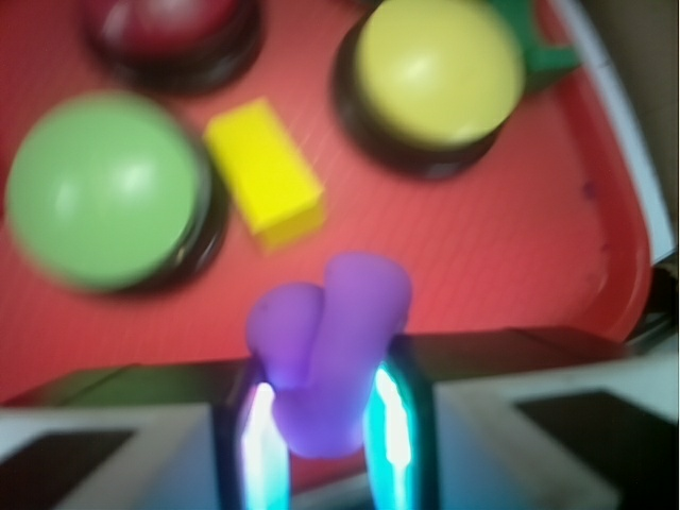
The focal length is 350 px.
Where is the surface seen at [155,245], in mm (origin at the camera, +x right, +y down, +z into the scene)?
(-62, -5, 128)

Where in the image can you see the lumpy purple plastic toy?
(328, 346)

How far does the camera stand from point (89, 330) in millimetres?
153

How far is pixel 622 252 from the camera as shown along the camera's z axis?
7.06 inches

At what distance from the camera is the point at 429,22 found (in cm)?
14.0

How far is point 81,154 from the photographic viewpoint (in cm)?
12.1

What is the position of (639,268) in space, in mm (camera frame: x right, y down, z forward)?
(169, 4, 173)

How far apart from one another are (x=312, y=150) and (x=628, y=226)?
0.565 feet

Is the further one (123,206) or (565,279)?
(565,279)

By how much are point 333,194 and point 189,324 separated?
90mm

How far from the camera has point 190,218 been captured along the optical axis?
13.1 cm

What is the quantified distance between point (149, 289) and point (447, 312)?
0.458ft

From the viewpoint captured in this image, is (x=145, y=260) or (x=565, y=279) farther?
(x=565, y=279)

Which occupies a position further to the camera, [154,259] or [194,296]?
[194,296]

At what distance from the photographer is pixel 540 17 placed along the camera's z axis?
0.574 feet

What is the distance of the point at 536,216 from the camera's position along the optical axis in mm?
181

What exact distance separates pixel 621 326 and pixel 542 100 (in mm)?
128

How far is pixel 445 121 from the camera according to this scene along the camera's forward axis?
142mm
